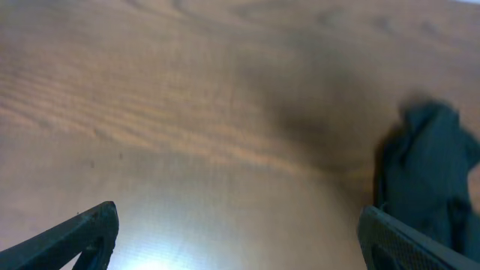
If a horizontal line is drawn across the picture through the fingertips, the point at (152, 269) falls below it.
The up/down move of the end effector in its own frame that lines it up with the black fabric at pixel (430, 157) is 3.0in down.
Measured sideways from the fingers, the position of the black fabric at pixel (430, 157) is 9.1in right.
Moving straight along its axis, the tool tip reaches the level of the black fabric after 7.2in.
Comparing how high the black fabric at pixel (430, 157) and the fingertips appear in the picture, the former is higher.
